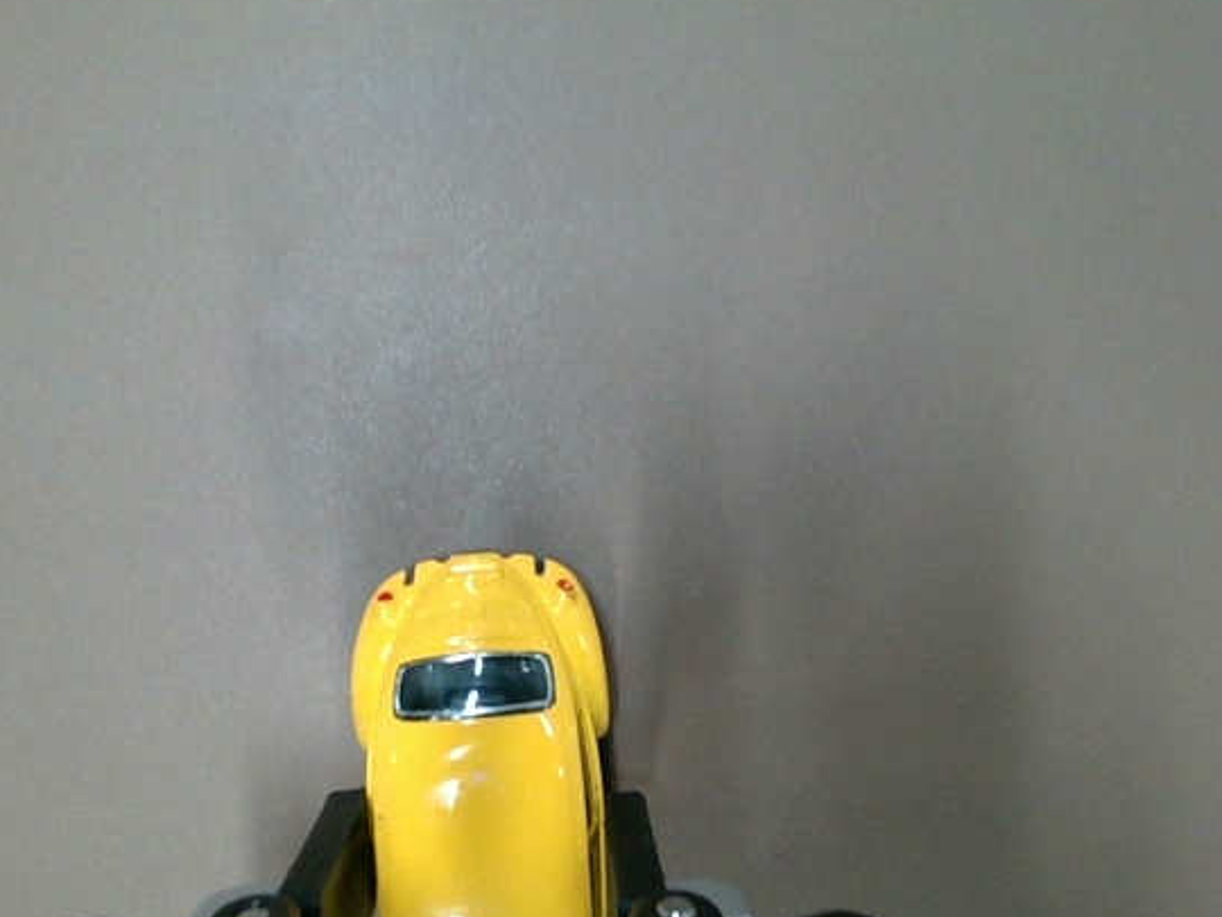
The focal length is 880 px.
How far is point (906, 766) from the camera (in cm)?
16.8
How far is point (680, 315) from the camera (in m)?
0.170
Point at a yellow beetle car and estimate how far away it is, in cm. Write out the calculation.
Position in the image: (478, 684)
Endpoints: (370, 806), (603, 800)
Size in pixels = sqrt((603 - 370)**2 + (806 - 800)**2) = 233 px
Actual size ~ 3.9 cm
Distance from the camera = focal length * actual size / size in pixels = 880 * 3.9 / 233 = 14.7 cm
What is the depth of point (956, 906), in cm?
16.8
